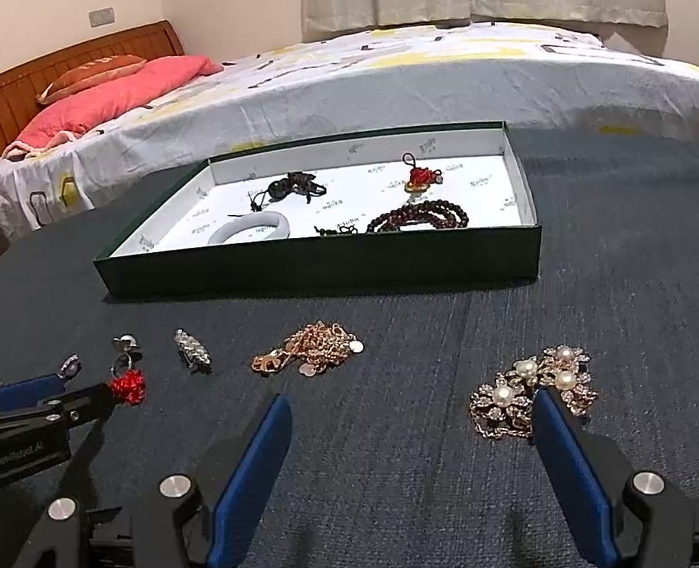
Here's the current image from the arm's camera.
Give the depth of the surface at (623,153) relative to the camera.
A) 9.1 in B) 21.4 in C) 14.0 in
C
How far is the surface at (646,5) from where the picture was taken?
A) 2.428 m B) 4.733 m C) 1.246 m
C
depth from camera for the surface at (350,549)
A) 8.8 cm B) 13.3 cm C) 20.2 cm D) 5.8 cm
B
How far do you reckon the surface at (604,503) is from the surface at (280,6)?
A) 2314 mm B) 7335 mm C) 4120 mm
A
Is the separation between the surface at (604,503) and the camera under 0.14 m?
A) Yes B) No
A
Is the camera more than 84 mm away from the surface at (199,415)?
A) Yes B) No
A
